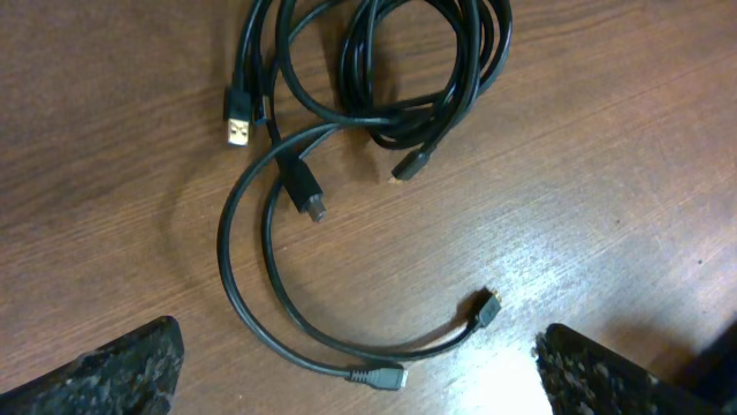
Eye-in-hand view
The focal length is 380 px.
Before approaching the small plug at (236, 113), how far must I move horizontally and vertically to be lined up?

left by 73 mm, then up by 28 mm

remaining end effector advance to the small plug at (236, 113)?

137 mm

